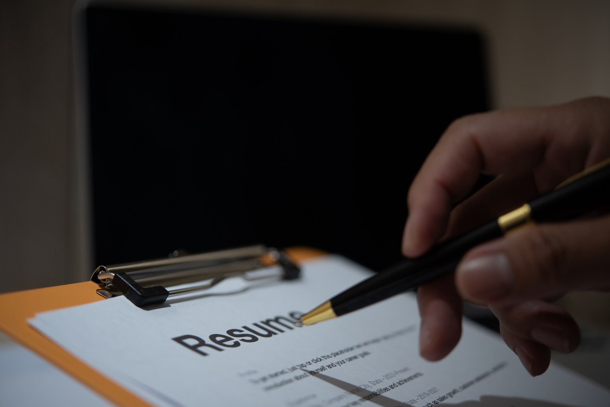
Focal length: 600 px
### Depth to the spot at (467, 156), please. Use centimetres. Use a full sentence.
The distance from the camera to the spot at (467, 156) is 24 centimetres.

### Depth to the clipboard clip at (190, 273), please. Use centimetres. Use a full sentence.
The distance from the camera to the clipboard clip at (190, 273) is 26 centimetres.

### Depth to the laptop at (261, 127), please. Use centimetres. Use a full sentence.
The distance from the camera to the laptop at (261, 127) is 43 centimetres.

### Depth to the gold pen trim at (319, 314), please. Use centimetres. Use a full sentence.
The distance from the camera to the gold pen trim at (319, 314) is 23 centimetres.

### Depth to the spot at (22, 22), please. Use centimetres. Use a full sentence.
The distance from the camera to the spot at (22, 22) is 40 centimetres.

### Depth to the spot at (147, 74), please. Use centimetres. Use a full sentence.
The distance from the camera to the spot at (147, 74) is 39 centimetres.

